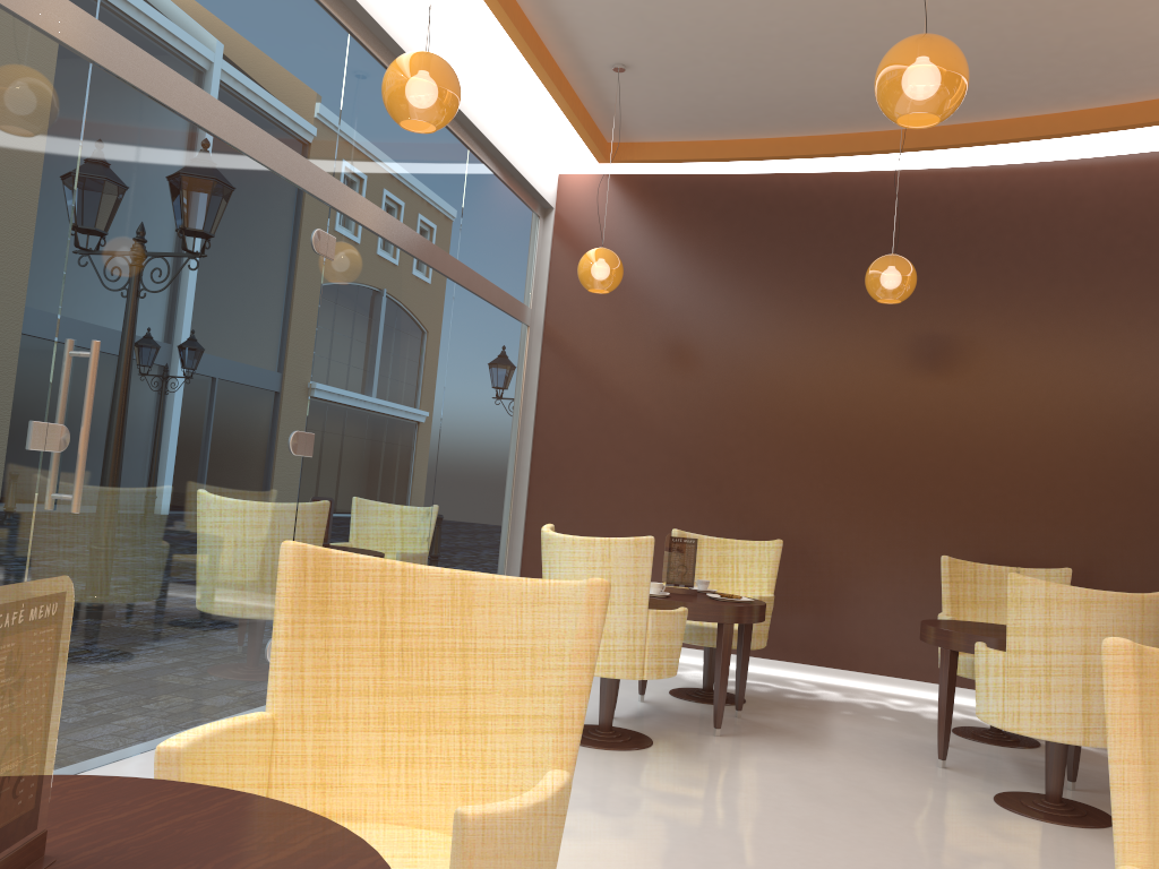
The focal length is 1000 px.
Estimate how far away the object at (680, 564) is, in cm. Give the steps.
Endpoints: (681, 536), (677, 586)
Actual size ≈ 28.1 cm
Size in the image = √((681 - 677)² + (586 - 536)²) = 50 px
Distance from the camera = focal length × actual size / size in the image = 1000 × 28.1 / 50 = 562.0 cm
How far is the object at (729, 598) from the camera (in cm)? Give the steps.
Endpoints: (705, 595), (753, 600)
Actual size ≈ 26.1 cm
Size in the image = √((753 - 705)² + (600 - 595)²) = 48 px
Distance from the camera = focal length × actual size / size in the image = 1000 × 26.1 / 48 = 543.8 cm
